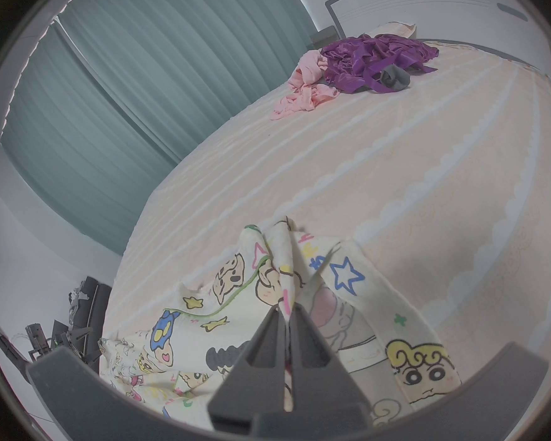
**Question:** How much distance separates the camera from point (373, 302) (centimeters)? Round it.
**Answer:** 8

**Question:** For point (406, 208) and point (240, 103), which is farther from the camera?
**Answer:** point (240, 103)

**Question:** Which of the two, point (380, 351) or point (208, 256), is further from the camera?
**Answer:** point (208, 256)

